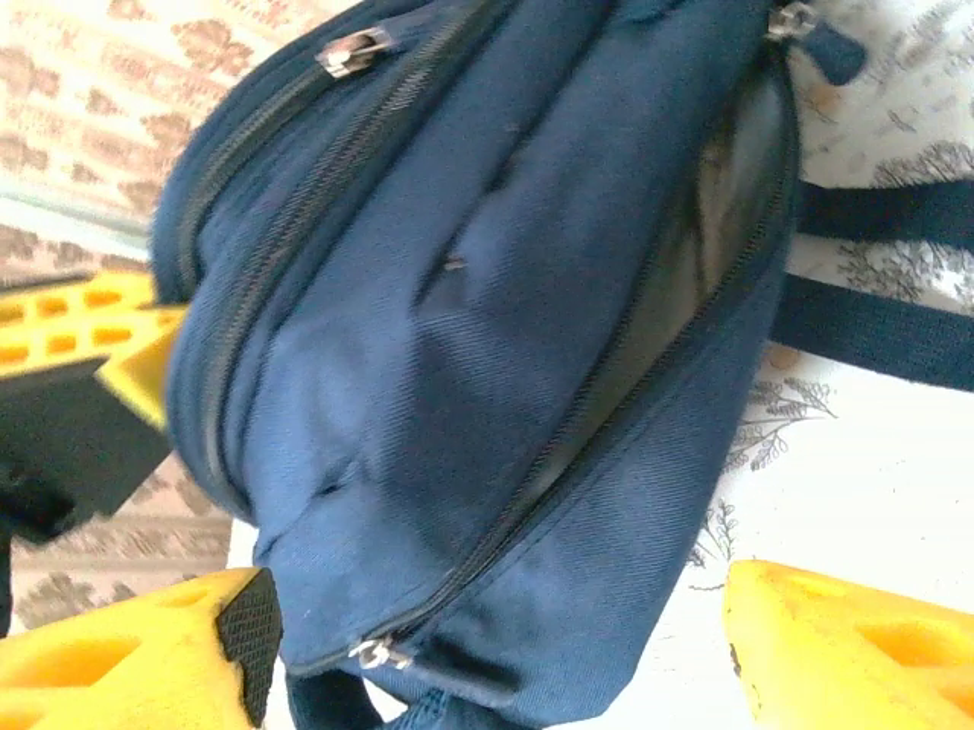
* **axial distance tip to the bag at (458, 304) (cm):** 4.8
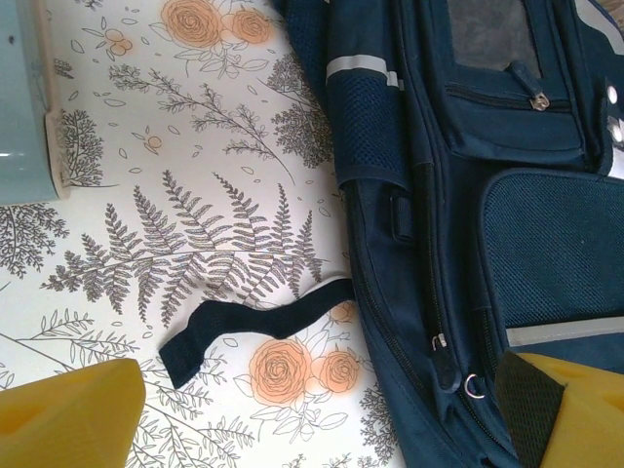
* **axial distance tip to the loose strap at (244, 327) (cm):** 9.1
